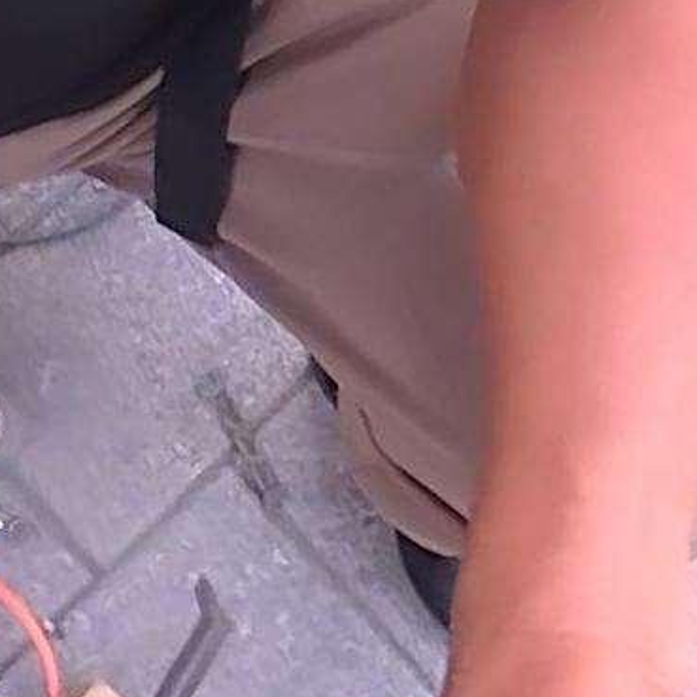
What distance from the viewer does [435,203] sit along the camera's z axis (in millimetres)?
467

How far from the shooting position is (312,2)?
49.4 centimetres

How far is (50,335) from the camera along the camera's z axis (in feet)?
3.050

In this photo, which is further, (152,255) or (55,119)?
(152,255)

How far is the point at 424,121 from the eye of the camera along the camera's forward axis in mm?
471

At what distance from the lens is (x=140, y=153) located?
52.7 centimetres

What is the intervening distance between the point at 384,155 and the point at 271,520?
518 mm

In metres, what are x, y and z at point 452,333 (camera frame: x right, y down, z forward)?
(0.039, -0.007, 0.469)

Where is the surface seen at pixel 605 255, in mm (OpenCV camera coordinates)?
(69, -26, 329)

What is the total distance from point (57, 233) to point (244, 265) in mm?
447

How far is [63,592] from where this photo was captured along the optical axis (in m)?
0.909

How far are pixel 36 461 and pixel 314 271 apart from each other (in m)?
0.491

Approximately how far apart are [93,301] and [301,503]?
232 mm

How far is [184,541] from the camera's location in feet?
3.059

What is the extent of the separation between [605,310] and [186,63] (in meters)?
0.232

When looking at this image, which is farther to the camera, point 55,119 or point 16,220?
point 16,220

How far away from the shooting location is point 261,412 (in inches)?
37.50

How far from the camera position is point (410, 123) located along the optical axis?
0.473 metres

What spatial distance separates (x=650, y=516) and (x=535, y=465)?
31 millimetres

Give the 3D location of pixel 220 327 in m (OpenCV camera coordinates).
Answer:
(-0.106, -0.018, 0.957)
